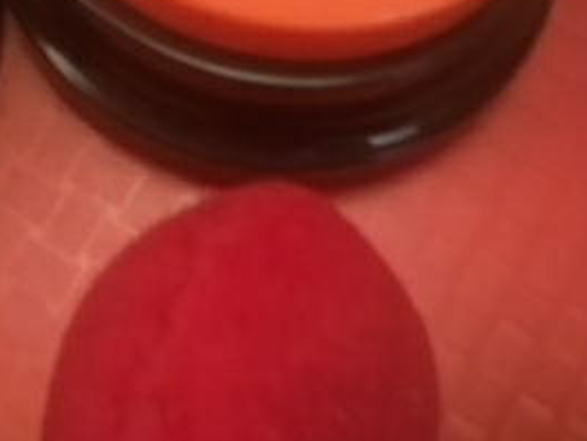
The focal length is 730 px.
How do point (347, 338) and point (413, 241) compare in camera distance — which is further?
point (413, 241)

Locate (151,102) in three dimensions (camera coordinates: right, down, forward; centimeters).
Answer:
(-1.9, -1.6, 10.0)

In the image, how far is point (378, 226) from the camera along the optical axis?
114 mm

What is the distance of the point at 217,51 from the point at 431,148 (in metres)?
0.043

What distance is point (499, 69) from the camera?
0.108 meters

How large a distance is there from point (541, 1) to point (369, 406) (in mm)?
69

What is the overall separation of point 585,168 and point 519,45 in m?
0.026

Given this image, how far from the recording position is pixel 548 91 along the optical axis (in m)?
0.124

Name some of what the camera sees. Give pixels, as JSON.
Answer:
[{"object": "strawberry", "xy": [237, 435]}]

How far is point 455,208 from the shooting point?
11.7 cm

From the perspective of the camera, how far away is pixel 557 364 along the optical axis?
113 mm

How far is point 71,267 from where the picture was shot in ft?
0.352

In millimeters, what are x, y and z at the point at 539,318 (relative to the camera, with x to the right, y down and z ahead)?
(39, 15, 114)

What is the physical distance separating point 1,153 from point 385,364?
0.069 m

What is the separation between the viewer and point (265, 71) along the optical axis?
0.299 feet

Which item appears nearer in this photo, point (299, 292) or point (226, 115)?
point (299, 292)

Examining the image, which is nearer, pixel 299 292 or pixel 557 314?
pixel 299 292

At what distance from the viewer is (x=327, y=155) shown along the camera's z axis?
10.5 centimetres
